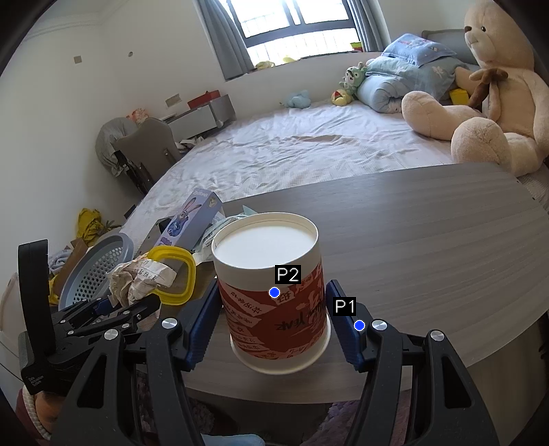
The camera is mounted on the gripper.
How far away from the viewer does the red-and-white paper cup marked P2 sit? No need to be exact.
~9 centimetres.
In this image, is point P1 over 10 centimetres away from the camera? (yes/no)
No.
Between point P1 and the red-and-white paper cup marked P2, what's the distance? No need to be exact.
~4 centimetres.
